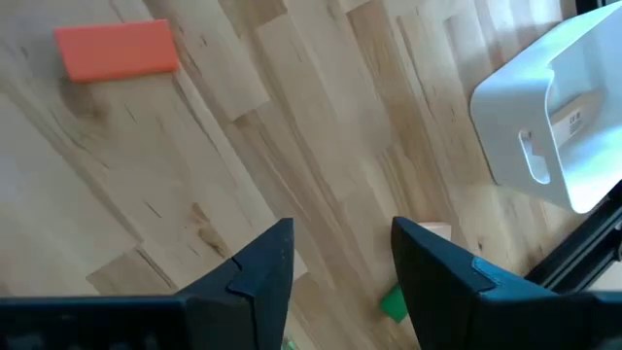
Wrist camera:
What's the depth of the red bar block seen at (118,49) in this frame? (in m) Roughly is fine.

0.19 m

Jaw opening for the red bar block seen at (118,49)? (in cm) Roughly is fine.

3 cm

